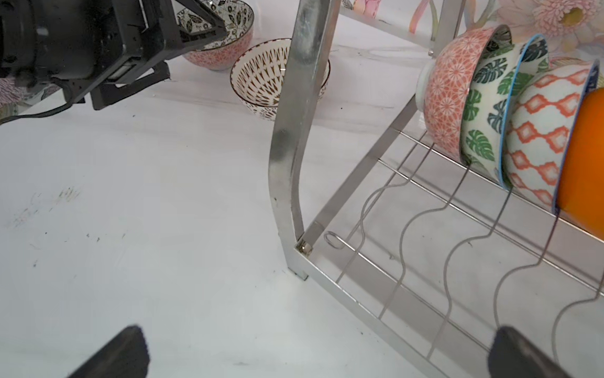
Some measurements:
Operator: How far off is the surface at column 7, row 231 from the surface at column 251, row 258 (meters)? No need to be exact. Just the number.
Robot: 0.26
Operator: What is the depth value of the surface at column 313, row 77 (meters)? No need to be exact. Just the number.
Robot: 0.18
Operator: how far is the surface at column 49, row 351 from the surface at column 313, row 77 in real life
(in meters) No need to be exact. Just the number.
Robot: 0.31
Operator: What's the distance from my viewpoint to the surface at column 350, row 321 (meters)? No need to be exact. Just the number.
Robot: 0.30
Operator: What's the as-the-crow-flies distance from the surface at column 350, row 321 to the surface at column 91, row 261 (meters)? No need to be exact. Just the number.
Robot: 0.25
